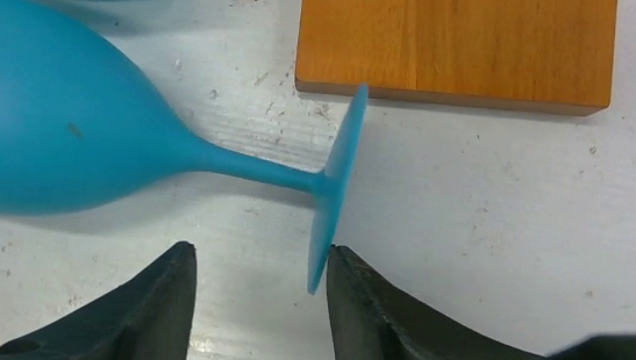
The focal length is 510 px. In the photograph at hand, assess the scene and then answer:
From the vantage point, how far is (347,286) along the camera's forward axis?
0.116m

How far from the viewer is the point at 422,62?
0.660ft

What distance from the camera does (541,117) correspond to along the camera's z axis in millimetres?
219

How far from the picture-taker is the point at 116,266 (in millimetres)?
213

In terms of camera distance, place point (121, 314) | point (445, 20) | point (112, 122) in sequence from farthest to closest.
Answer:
point (445, 20) → point (112, 122) → point (121, 314)

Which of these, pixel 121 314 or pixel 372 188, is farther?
pixel 372 188

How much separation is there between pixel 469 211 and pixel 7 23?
0.184 metres

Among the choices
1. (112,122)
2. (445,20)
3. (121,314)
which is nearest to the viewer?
(121,314)

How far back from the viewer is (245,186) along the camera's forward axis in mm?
216

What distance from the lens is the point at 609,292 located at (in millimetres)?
214

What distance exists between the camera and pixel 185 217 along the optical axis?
8.45 inches

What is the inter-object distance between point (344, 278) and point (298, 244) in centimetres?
9.6

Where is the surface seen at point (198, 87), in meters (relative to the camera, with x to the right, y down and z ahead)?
(-0.053, -0.041, 0.220)

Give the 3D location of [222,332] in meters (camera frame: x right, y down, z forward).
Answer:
(-0.041, 0.065, 0.211)

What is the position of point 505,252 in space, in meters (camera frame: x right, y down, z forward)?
(0.076, 0.030, 0.215)

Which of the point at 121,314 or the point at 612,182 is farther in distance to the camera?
the point at 612,182

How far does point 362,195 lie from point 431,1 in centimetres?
8.1

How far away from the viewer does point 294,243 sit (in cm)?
21.4

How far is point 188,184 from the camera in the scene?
0.216 m

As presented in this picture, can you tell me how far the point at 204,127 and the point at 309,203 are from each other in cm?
5.7

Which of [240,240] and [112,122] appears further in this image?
[240,240]

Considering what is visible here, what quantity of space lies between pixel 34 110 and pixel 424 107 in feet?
0.492
